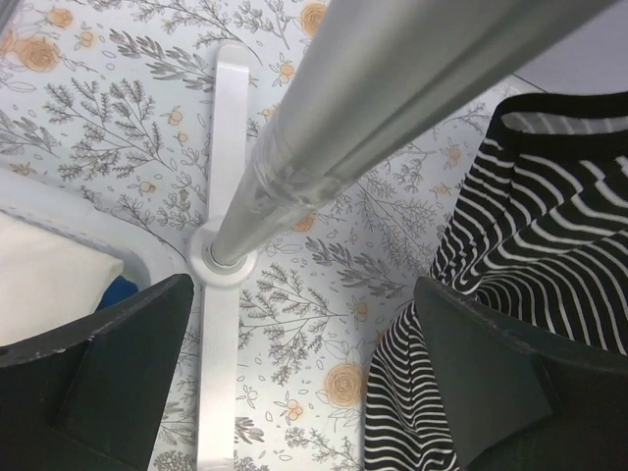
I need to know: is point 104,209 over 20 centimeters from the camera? Yes
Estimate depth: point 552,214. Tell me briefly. Close to 18 centimeters.
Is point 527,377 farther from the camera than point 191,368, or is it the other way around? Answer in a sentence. Point 191,368 is further.
